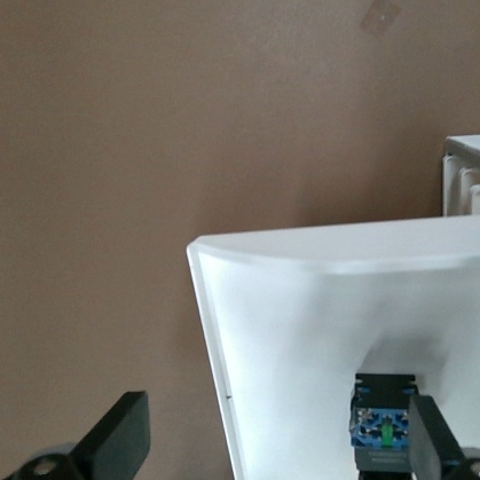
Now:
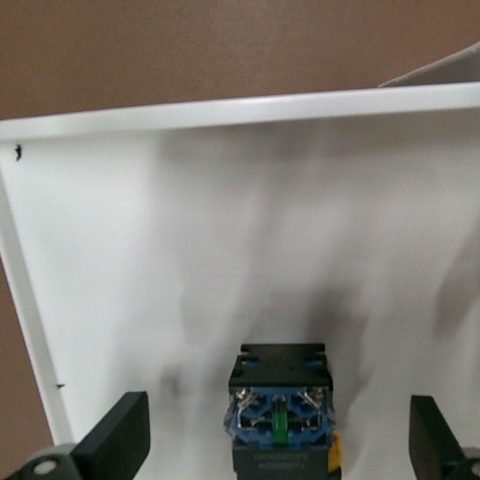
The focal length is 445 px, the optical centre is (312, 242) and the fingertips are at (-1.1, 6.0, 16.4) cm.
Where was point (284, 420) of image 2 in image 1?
[390, 430]
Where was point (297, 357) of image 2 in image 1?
[396, 386]
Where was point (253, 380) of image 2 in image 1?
[369, 403]
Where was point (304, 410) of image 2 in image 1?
[403, 424]
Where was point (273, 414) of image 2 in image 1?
[383, 426]
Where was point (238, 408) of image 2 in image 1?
[359, 421]
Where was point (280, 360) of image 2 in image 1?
[384, 388]
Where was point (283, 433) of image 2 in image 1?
[389, 439]
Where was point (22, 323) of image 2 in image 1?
[210, 356]
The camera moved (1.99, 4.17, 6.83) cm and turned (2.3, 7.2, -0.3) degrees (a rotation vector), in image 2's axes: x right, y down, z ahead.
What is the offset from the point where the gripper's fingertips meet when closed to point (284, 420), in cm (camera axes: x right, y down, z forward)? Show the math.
Same point in image 1: (390, 430)
Lens distortion: small
With the camera's turn undone = (390, 430) rotated by (-2.3, -7.2, 0.3) degrees = (333, 449)
Disparity in x = 333 − 284 = 49 px
Pixels from centre = 333 − 312 = 21 px
Depth = (focal length × move right − pixels from centre × move ahead) / disparity = (445 × 1.99 − 21 × 6.83) / 49 = (885.55 − 143.43) / 49 = 742.12 / 49 = 15.1 cm
Right of the camera = (x − centre x) × depth / focal length = (284 − 312) × 15.1 / 445 = -1.0 cm
Down from the camera = (y − centre y) × depth / focal length = (420 − 242) × 15.1 / 445 = 6.0 cm
Offset = (right, down, depth) − fingertips = (-1.0, 6.0, 15.1) − (-1.1, 6.0, 16.4) = (0.1, 0.0, -1.3) cm
Between the fingers? yes
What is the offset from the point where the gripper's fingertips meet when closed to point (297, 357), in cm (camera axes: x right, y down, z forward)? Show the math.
Same point in image 1: (396, 386)
Lens distortion: small
With the camera's turn undone = (396, 386) rotated by (-2.3, -7.2, 0.3) degrees = (339, 404)
Disparity in y = 404 − 357 = 47 px
Pixels from centre = 404 − 242 = 162 px
Depth = (focal length × move down − pixels from centre × move ahead) / disparity = (445 × 4.17 − 162 × 6.83) / 47 = (1855.65 − 1106.46) / 47 = 749.19 / 47 = 15.9 cm
Right of the camera = (x − centre x) × depth / focal length = (297 − 312) × 15.9 / 445 = -0.5 cm
Down from the camera = (y − centre y) × depth / focal length = (357 − 242) × 15.9 / 445 = 4.1 cm
Offset = (right, down, depth) − fingertips = (-0.5, 4.1, 15.9) − (-1.1, 6.0, 16.4) = (0.6, -1.9, -0.5) cm
Between the fingers? no
